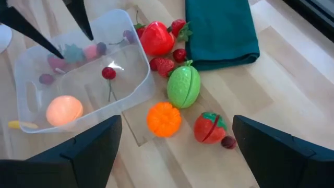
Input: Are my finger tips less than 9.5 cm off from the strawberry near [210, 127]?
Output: No.
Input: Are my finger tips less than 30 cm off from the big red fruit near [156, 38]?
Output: Yes.
